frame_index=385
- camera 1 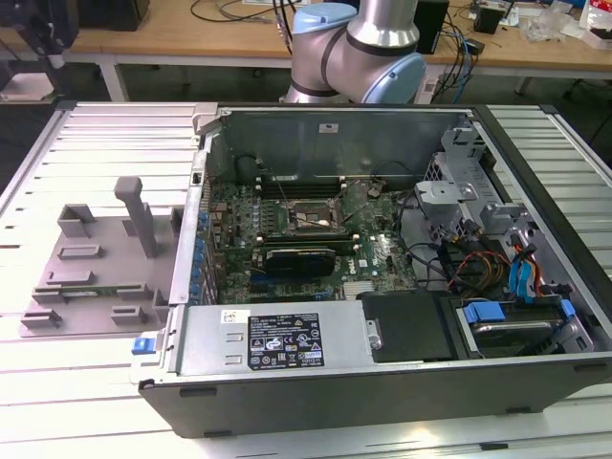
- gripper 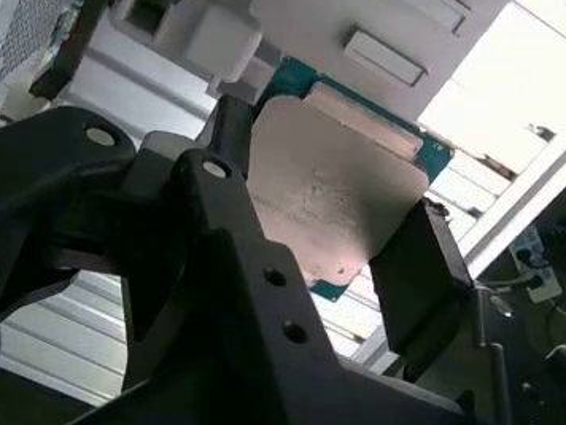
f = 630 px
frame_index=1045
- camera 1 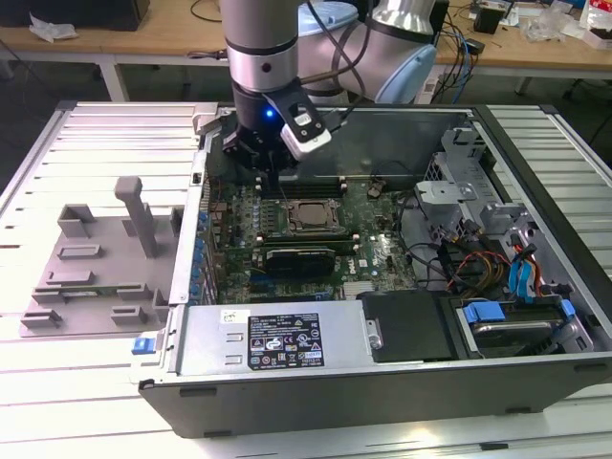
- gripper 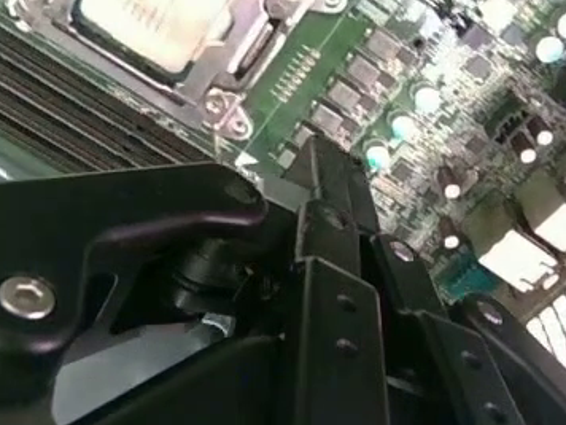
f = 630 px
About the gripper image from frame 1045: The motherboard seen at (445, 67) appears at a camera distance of 215 mm.
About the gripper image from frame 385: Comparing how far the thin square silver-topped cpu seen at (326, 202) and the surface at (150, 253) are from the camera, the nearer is the surface at (150, 253).
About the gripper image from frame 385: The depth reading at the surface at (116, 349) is 587 mm.
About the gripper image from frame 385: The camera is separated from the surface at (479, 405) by 92 mm.
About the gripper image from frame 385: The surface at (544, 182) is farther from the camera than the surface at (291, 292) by 390 mm.
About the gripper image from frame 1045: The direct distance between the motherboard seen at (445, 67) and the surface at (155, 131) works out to 107 mm.
